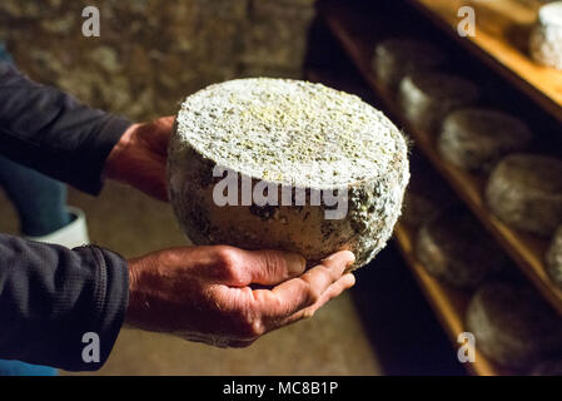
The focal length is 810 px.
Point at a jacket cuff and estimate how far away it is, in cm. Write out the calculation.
Pixel: (102, 311)
Edge pixels: (88, 370), (115, 253)
Size in pixels = √((115 − 88)² + (370 − 253)²) = 120 px
Physical size ≈ 10.5 cm
Depth = focal length × physical size / size in pixels = 810 × 10.5 / 120 = 70.9 cm
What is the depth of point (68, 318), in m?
0.713
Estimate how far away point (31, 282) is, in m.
0.710
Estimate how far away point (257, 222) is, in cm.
70.1
